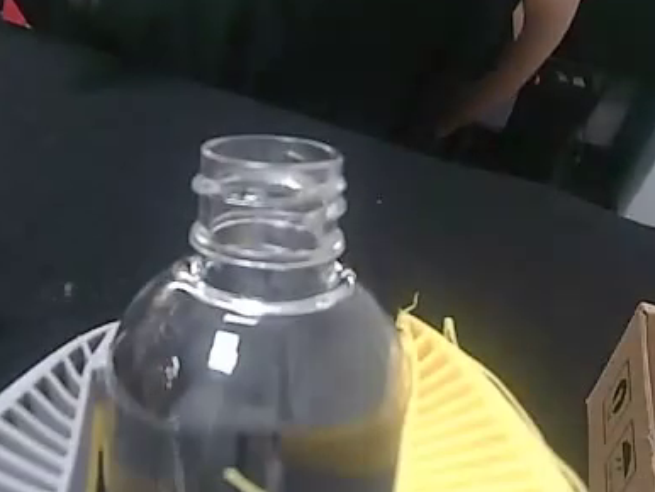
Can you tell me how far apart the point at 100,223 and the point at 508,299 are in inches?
7.86

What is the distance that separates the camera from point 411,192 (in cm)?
43.7

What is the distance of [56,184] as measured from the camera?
388 mm

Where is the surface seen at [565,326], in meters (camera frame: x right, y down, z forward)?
(0.109, 0.037, 0.377)

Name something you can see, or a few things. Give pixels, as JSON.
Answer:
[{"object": "uncapped bottle", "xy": [257, 350]}]

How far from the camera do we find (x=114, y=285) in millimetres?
337

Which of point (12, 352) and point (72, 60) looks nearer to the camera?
point (12, 352)

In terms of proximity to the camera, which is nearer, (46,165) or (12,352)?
(12,352)

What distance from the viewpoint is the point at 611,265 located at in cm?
42.4

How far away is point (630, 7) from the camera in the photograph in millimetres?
1603

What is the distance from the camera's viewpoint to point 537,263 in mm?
409

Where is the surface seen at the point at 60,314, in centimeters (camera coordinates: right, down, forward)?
(-11.2, 2.9, 31.5)

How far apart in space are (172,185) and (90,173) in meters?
0.044

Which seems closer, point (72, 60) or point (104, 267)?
point (104, 267)

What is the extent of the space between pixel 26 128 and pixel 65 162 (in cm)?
4.0

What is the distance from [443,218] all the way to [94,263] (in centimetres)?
18.7

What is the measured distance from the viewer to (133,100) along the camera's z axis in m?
0.475

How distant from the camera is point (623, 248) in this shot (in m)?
0.442
